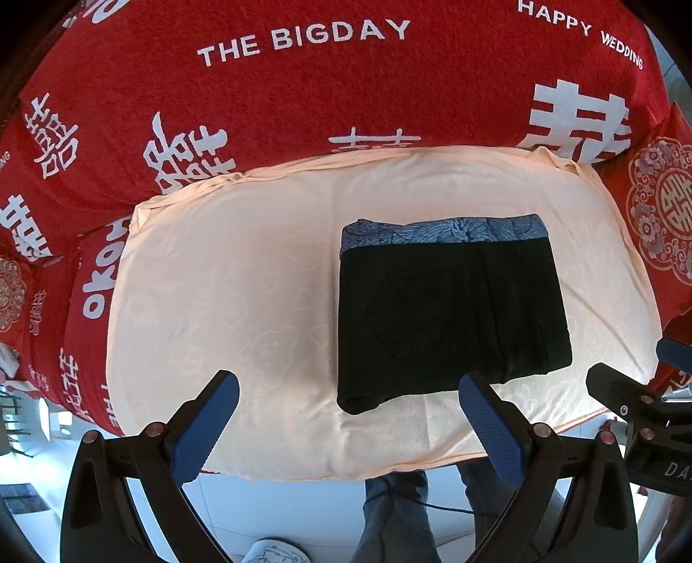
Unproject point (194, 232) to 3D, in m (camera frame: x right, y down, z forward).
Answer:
(-0.274, -0.109, 0.410)

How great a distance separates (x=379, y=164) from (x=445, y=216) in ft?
0.49

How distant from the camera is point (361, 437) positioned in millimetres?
306

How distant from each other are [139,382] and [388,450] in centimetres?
40.8

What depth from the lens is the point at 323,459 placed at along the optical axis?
1.016 ft

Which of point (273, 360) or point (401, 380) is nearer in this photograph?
point (401, 380)

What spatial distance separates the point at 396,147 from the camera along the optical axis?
40.9cm

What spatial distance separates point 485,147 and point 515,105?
0.347 feet

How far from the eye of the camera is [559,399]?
0.882 ft

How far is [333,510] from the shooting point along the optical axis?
66.3 centimetres

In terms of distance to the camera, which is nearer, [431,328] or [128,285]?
[431,328]

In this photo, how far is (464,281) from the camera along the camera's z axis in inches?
10.32

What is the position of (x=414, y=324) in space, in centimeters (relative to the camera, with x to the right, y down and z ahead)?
(6.6, 3.0, 25.8)

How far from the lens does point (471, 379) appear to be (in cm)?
9.8

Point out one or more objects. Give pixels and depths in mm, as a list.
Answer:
- peach cushion (242, 277): 373 mm
- red sofa (303, 95): 300 mm

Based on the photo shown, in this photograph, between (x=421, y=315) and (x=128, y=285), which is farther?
(x=128, y=285)

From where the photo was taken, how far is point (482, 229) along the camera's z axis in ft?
0.91

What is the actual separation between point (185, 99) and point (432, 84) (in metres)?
0.37
